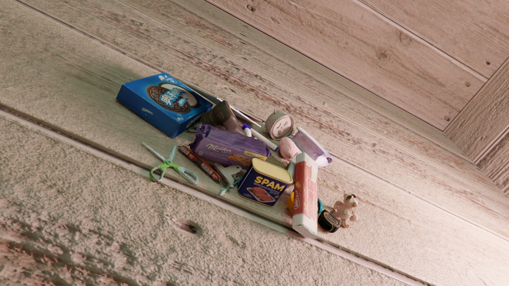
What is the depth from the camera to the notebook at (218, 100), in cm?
116.0
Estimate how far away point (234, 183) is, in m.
0.93
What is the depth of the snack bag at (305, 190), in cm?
95.9
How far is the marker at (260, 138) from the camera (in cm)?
125.0
